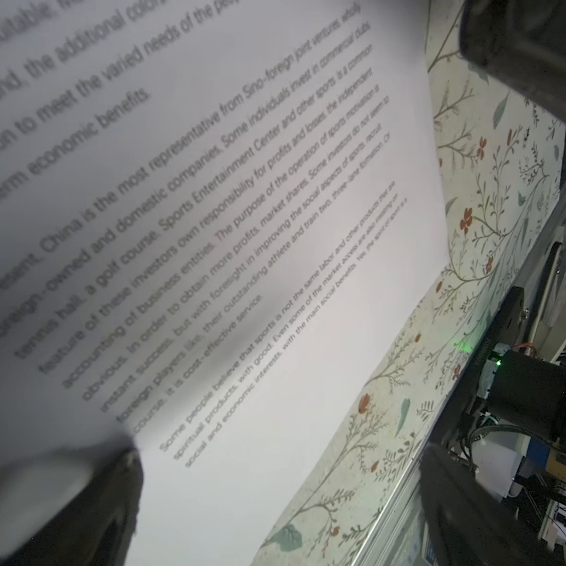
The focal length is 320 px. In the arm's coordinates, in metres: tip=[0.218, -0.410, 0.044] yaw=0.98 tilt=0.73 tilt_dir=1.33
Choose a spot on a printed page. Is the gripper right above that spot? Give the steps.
Printed page: pixel (136, 246)
Spot straight below the gripper: (227, 419)
Offset right in the image ≈ -0.026 m
Offset up in the image ≈ 0.061 m
Image right, in the arm's axes = (cos(yaw), sin(yaw)) = (cos(0.98), sin(0.98)) = (0.557, 0.830)
Image up, in the arm's axes = (-sin(yaw), cos(yaw)) = (-0.830, 0.557)
Move = offset right * image right + offset up * image up = -0.026 * (0.557, 0.830) + 0.061 * (-0.830, 0.557) = (-0.065, 0.012) m
Goal = tip + move = (0.218, -0.410) + (-0.065, 0.012) = (0.153, -0.398) m
Length of the move = sqrt((-0.065)^2 + 0.012^2) = 0.066 m
Lined up (within 0.02 m)? 0.066 >= 0.02, so no
